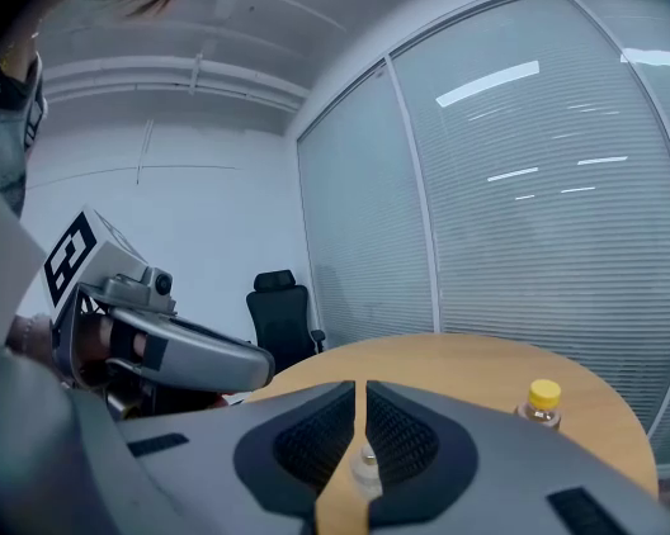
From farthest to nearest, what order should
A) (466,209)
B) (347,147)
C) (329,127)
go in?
(329,127)
(347,147)
(466,209)

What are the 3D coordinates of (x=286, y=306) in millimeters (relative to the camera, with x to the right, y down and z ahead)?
(-407, 314, 1559)

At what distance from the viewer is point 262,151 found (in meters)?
1.722

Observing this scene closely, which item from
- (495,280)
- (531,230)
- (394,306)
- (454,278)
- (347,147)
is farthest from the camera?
(347,147)

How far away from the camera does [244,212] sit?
1.608 metres

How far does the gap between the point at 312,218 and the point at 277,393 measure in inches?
51.19

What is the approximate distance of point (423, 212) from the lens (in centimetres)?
81.3

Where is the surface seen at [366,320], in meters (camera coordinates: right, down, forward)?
(0.195, 0.336, 1.180)

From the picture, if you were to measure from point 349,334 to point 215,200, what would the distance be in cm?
152.6

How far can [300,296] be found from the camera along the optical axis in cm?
159.9

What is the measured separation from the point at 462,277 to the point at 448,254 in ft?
0.382

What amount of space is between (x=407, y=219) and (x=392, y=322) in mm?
562

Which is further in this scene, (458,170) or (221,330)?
(221,330)

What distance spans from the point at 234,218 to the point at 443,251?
158.7cm

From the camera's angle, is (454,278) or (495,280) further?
(454,278)

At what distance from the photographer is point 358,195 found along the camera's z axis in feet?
3.735

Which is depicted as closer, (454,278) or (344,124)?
(454,278)

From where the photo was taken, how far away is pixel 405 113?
82.3 cm

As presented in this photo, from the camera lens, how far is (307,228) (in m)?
1.622

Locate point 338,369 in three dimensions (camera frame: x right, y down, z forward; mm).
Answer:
(5, 348, 604)

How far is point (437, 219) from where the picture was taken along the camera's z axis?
777 millimetres

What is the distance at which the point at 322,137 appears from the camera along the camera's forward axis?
137.1cm

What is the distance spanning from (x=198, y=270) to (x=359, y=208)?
4.243 feet
